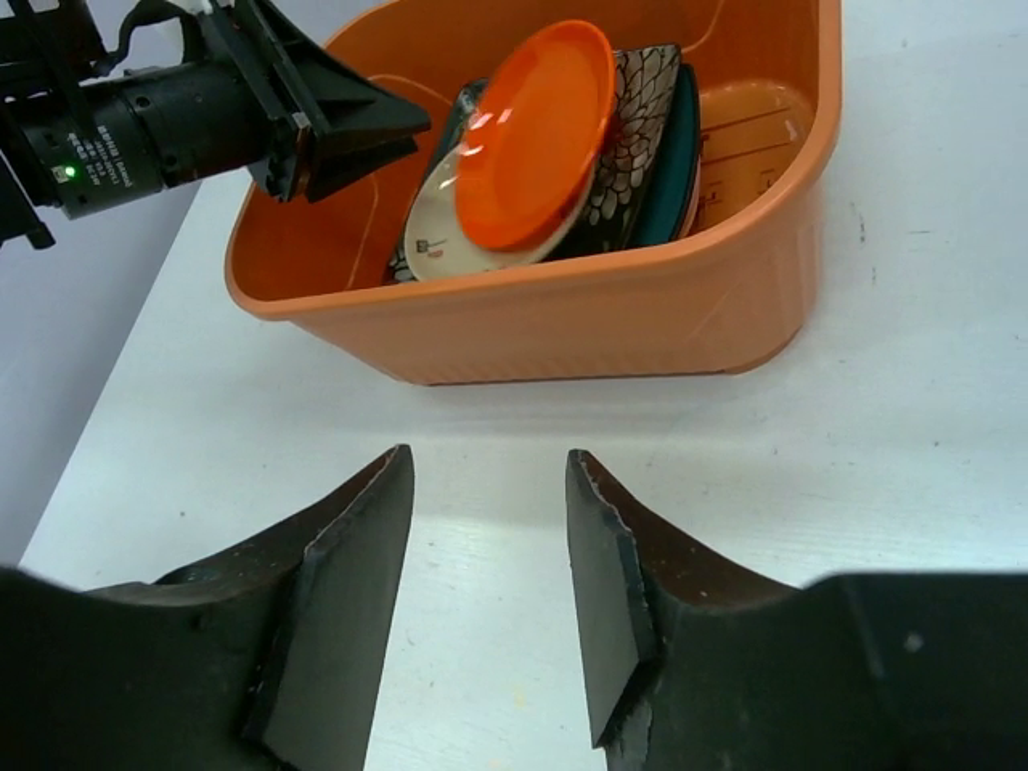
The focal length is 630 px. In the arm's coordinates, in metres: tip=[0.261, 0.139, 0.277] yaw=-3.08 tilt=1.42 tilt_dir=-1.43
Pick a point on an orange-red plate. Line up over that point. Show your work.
Orange-red plate: pixel (537, 127)
Spot straight below the gripper: (719, 627)
Gap right in the picture ≈ -0.045 m
Gap up in the picture ≈ 0.293 m
Picture right, in the arm's axes = (cos(yaw), sin(yaw)) = (cos(-3.08), sin(-3.08)) = (-0.998, -0.062)
Picture up, in the arm's axes = (-sin(yaw), cos(yaw)) = (0.062, -0.998)
Move = gap right × picture right + gap up × picture up = -0.045 × (-0.998, -0.062) + 0.293 × (0.062, -0.998) = (0.063, -0.290) m
New position = tip + move = (0.261, 0.139) + (0.063, -0.290) = (0.324, -0.151) m
Length of the move = √(0.063² + (-0.290)²) = 0.297 m
Lined up before moving (within 0.02 m)? 0.297 ≥ 0.02, so no
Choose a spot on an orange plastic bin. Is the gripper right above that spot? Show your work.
Orange plastic bin: pixel (715, 301)
Spot straight below the gripper: (719, 627)
Gap right in the picture ≈ 0.042 m
Gap up in the picture ≈ 0.134 m
Picture right, in the arm's axes = (cos(yaw), sin(yaw)) = (cos(-3.08), sin(-3.08)) = (-0.998, -0.062)
Picture up, in the arm's axes = (-sin(yaw), cos(yaw)) = (0.062, -0.998)
Move = gap right × picture right + gap up × picture up = 0.042 × (-0.998, -0.062) + 0.134 × (0.062, -0.998) = (-0.034, -0.136) m
New position = tip + move = (0.261, 0.139) + (-0.034, -0.136) = (0.227, 0.003) m
Length of the move = √((-0.034)² + (-0.136)²) = 0.140 m
Lined up (within 0.02 m)? 0.140 ≥ 0.02, so no
